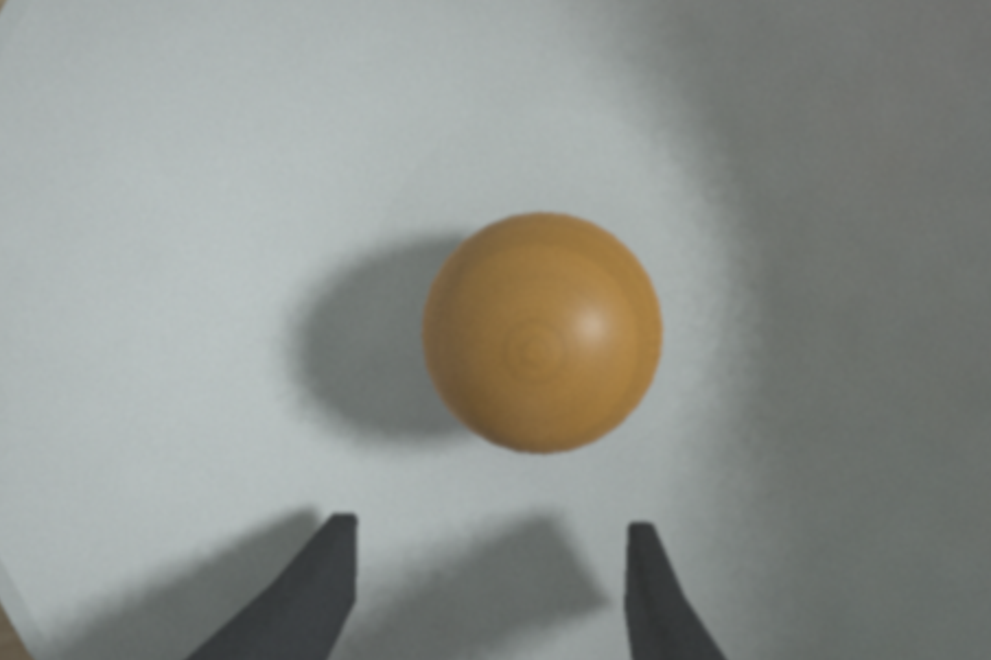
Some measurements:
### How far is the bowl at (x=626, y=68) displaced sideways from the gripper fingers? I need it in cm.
2.5 right

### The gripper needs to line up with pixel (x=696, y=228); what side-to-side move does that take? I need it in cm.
3.8 right

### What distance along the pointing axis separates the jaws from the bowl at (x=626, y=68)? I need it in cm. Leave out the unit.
1.9

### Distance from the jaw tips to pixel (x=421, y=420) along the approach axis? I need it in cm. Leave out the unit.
1.8

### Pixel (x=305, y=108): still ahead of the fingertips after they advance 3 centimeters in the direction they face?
no

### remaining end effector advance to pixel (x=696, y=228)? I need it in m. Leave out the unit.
0.018

